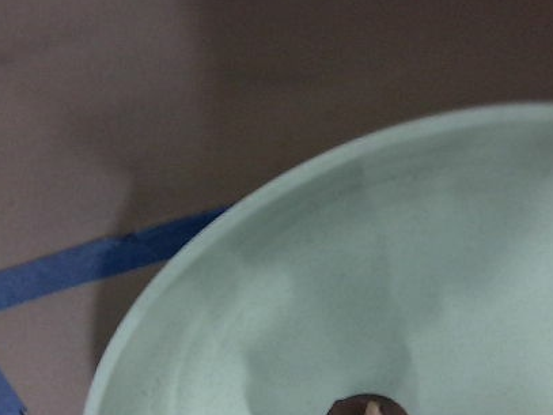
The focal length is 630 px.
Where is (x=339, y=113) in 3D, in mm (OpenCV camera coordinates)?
(15, -22, 153)

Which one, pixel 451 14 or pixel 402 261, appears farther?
pixel 402 261

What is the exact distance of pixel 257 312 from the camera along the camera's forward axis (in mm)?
171

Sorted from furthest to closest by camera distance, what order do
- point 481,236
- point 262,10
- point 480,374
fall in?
point 480,374 → point 481,236 → point 262,10

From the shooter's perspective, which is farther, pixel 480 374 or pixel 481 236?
pixel 480 374

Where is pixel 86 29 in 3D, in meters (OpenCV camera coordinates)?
(-0.040, -0.037, 0.138)

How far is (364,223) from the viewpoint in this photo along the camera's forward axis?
0.535 feet

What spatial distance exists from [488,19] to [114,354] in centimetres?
11.7

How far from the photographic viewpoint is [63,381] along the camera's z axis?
0.177 meters

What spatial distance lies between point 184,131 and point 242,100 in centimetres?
1.5

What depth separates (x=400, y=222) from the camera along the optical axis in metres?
0.165

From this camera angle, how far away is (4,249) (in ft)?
0.517

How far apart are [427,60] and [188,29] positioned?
55 millimetres

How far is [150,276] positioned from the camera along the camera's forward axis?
0.166 meters

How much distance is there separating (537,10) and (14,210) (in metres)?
0.132

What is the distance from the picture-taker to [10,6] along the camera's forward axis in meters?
0.134

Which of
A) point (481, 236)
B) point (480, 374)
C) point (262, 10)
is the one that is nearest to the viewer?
point (262, 10)

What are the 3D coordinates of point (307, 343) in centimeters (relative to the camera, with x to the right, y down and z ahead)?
(0.9, 3.9, 17.9)

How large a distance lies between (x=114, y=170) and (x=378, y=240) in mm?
69

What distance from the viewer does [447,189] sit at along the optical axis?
161mm

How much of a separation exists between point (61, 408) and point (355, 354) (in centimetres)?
8.6

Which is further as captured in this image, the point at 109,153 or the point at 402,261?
the point at 402,261

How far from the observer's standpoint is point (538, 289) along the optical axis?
18.1 cm
